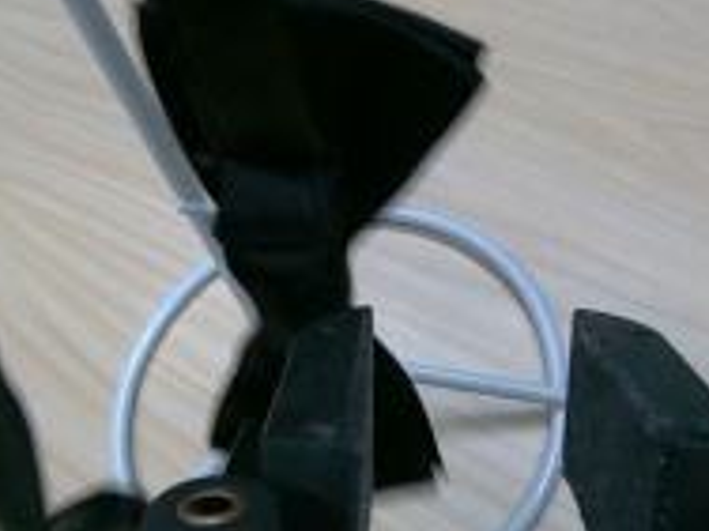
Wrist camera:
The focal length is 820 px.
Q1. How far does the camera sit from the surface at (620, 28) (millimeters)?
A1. 309

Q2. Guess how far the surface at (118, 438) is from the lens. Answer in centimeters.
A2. 24.8

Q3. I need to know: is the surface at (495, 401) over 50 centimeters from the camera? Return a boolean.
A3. false

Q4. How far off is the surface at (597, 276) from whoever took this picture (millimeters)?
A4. 250

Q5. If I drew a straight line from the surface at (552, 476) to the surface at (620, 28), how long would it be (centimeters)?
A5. 18.0

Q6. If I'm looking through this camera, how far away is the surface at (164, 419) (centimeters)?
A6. 25.3

